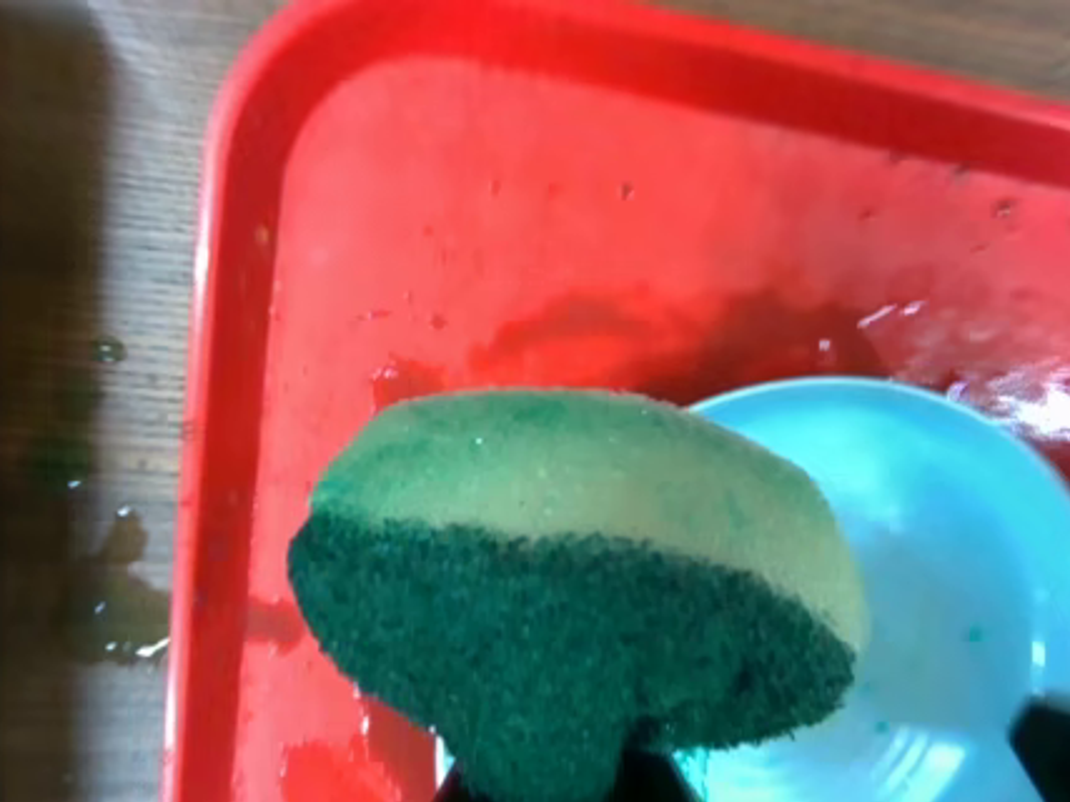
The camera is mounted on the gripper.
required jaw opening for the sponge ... 5.0 cm
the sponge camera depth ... 7.4 cm
